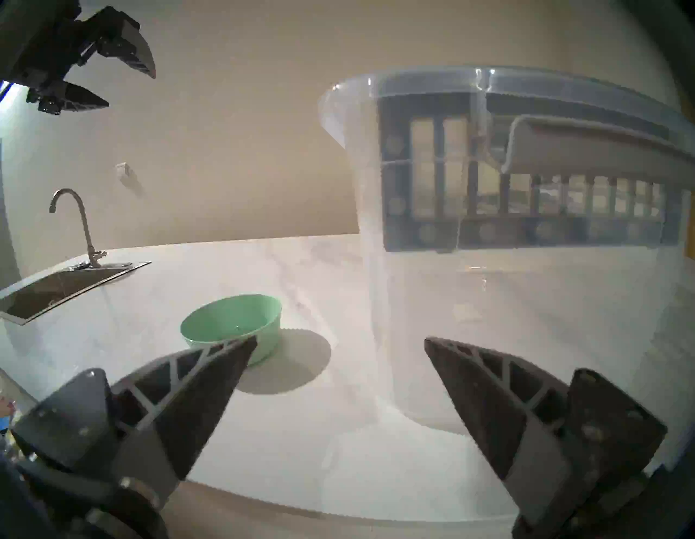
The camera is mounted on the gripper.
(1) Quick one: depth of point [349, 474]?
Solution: 163 millimetres
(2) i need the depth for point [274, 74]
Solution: 1039 millimetres
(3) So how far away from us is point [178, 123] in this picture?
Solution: 1151 millimetres
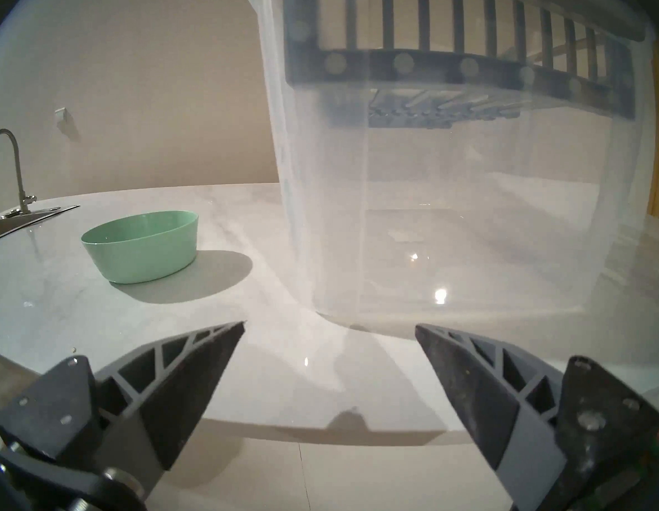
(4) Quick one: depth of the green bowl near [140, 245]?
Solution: 220 millimetres
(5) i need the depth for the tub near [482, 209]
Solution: 152 millimetres
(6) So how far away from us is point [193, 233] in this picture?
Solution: 272 millimetres
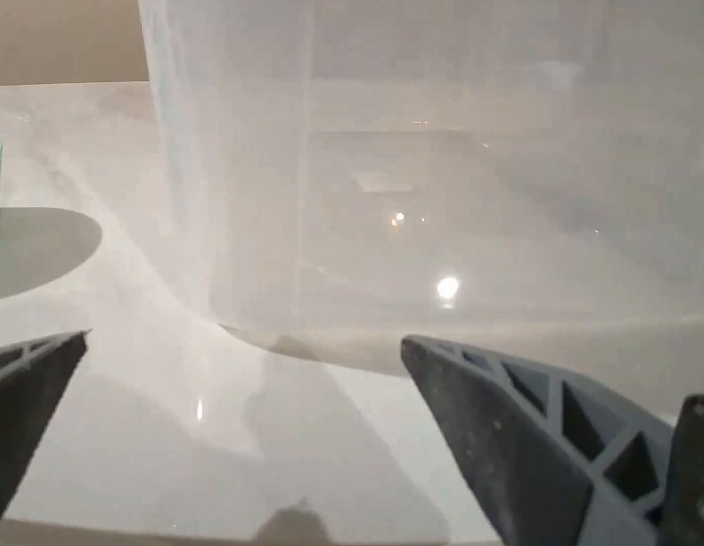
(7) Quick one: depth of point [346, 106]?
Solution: 147 millimetres
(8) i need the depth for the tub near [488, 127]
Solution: 160 millimetres
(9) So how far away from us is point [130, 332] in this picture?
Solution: 185 millimetres
